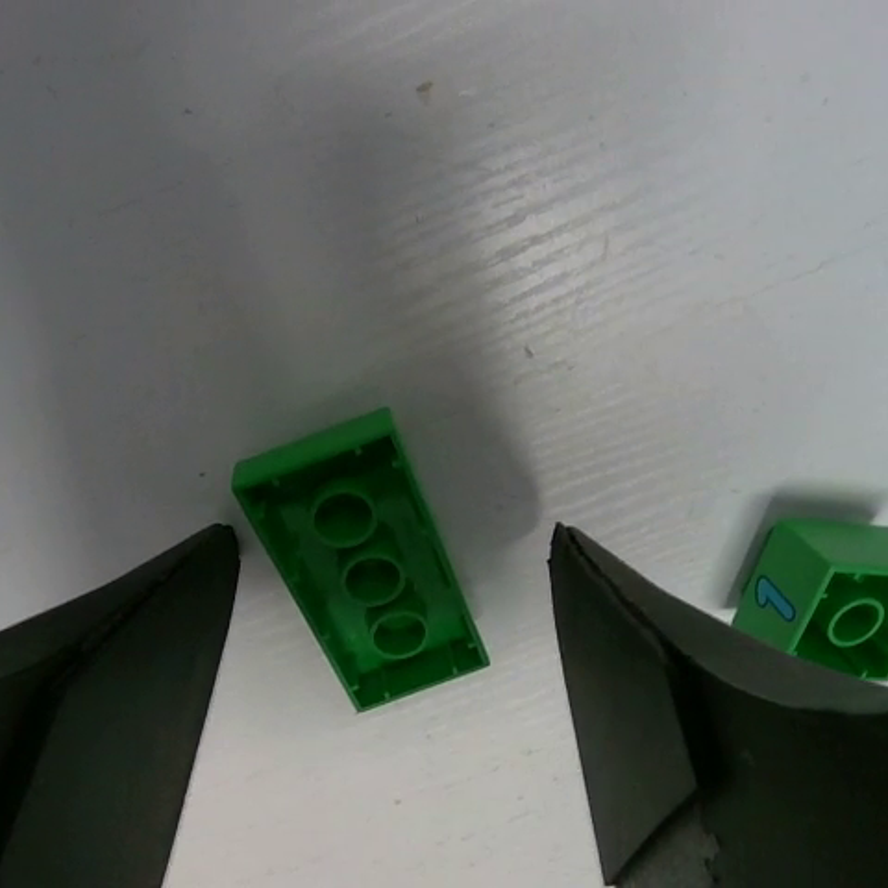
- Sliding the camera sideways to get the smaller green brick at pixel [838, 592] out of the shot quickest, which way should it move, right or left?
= left
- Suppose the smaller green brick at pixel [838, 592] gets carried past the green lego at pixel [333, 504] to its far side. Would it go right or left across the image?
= left
